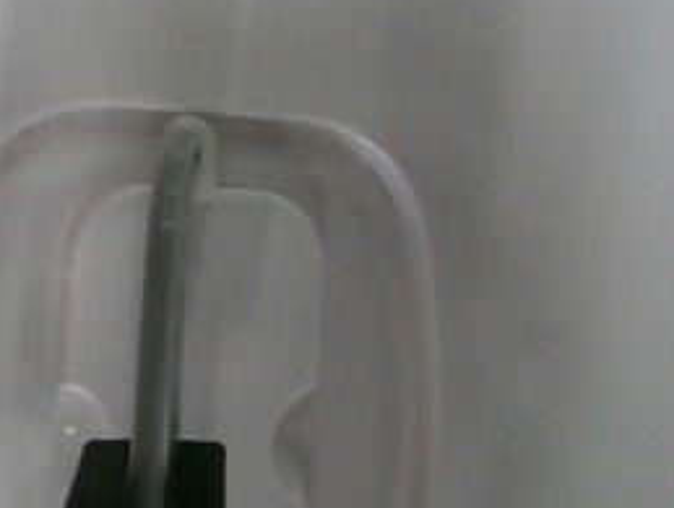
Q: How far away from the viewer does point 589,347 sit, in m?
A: 0.219m
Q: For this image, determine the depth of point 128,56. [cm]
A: 19.2cm
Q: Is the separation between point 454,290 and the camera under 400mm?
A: yep
